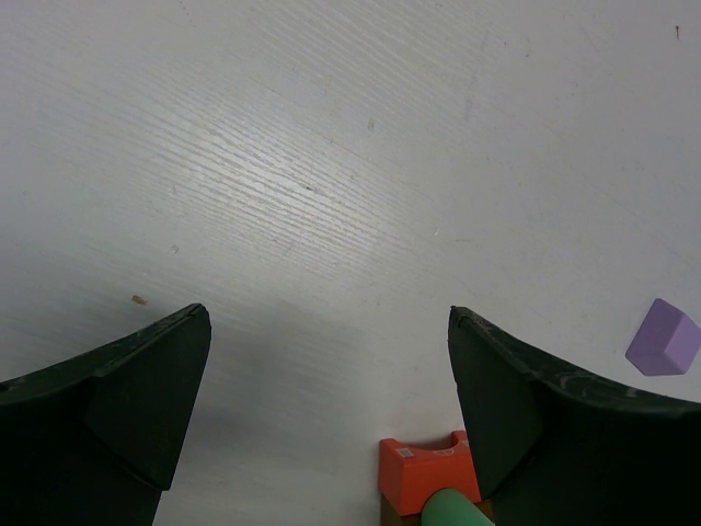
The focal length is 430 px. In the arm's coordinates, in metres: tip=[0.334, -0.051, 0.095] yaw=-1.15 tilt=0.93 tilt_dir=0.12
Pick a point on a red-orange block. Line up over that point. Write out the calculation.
Red-orange block: pixel (422, 473)
Spot straight below the gripper: (275, 297)
Offset right in the picture ≈ 0.072 m
Offset up in the picture ≈ -0.094 m
Picture right, in the arm's axes = (cos(yaw), sin(yaw)) = (cos(-1.15), sin(-1.15)) = (0.408, -0.913)
Picture up, in the arm's axes = (-sin(yaw), cos(yaw)) = (0.913, 0.408)
Move = offset right × picture right + offset up × picture up = 0.072 × (0.408, -0.913) + (-0.094) × (0.913, 0.408) = (-0.056, -0.104) m
Goal = tip + move = (0.334, -0.051) + (-0.056, -0.104) = (0.278, -0.155) m
Distance to move = √((-0.056)² + (-0.104)²) = 0.118 m
Lined up before moving (within 0.02 m)? 0.118 ≥ 0.02, so no
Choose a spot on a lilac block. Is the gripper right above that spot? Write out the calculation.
Lilac block: pixel (663, 338)
Spot straight below the gripper: (275, 297)
Offset right in the picture ≈ 0.270 m
Offset up in the picture ≈ -0.035 m
Picture right, in the arm's axes = (cos(yaw), sin(yaw)) = (cos(-1.15), sin(-1.15)) = (0.408, -0.913)
Picture up, in the arm's axes = (-sin(yaw), cos(yaw)) = (0.913, 0.408)
Move = offset right × picture right + offset up × picture up = 0.270 × (0.408, -0.913) + (-0.035) × (0.913, 0.408) = (0.078, -0.261) m
Goal = tip + move = (0.334, -0.051) + (0.078, -0.261) = (0.412, -0.312) m
Distance to move = √(0.078² + (-0.261)²) = 0.272 m
Lined up (within 0.02 m)? 0.272 ≥ 0.02, so no
